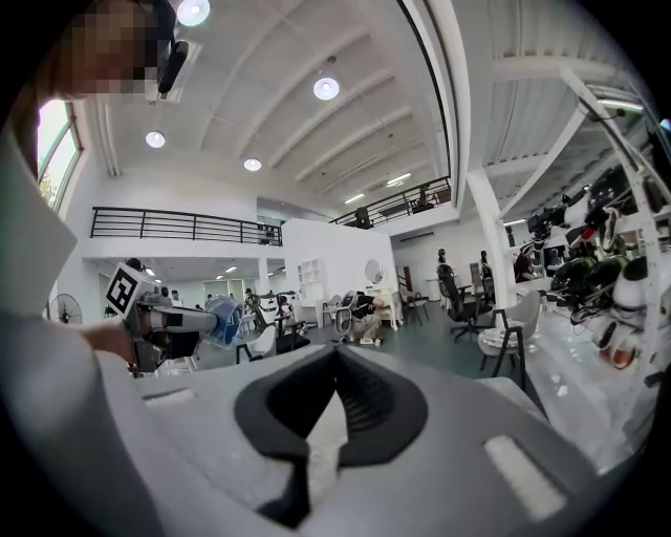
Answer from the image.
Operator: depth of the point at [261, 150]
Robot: 5021 millimeters.
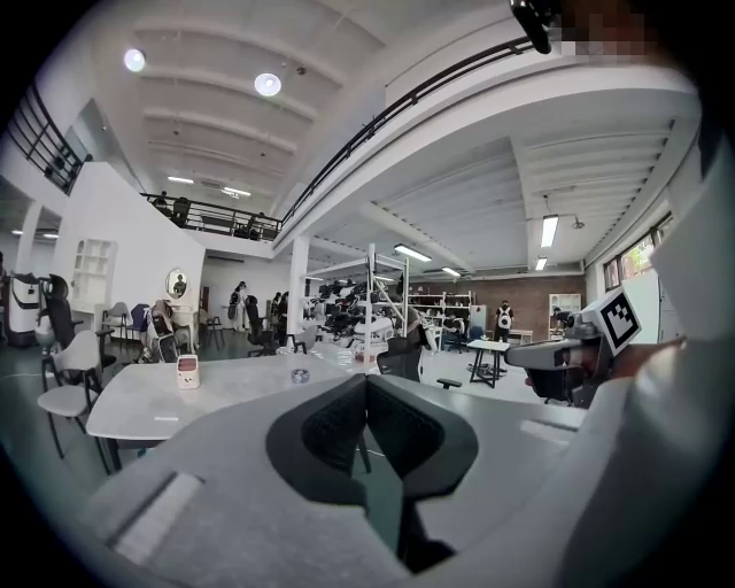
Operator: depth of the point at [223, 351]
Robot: 2776 millimeters.
